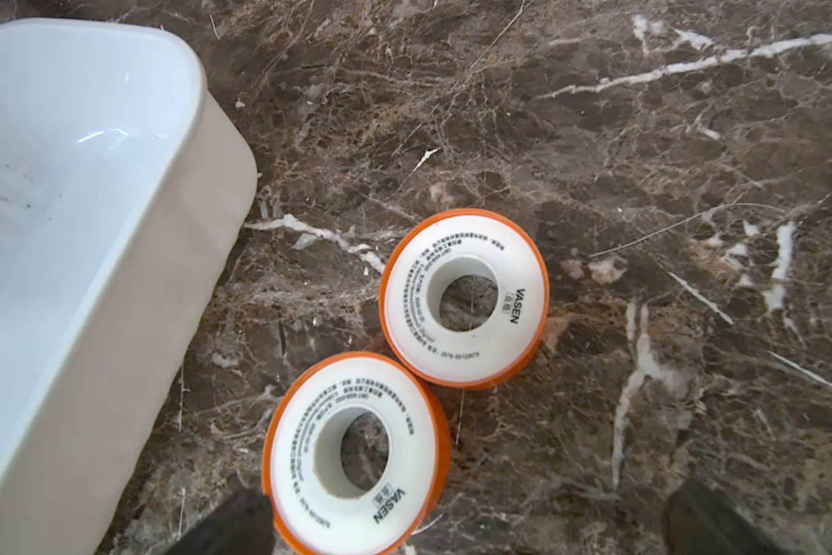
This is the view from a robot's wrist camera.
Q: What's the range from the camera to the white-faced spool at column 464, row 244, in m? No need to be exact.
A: I'd estimate 0.18 m.
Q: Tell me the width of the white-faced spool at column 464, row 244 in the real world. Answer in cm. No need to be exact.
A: Just about 7 cm.
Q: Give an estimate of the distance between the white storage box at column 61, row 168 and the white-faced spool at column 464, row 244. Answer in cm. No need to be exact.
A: It's about 25 cm.
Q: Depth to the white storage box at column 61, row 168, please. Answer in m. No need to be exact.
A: 0.25 m, roughly.
